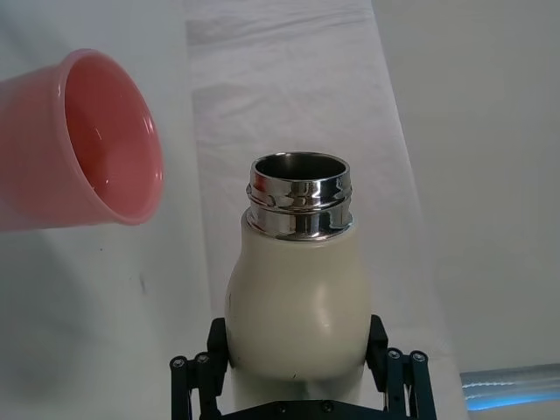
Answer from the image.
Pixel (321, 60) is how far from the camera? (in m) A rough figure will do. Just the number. 0.56
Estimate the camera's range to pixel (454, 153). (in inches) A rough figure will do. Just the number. 28
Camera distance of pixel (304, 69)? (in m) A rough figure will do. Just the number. 0.56
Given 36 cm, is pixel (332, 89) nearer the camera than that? no
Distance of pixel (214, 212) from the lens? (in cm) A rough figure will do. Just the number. 53
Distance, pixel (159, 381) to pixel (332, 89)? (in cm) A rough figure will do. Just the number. 47
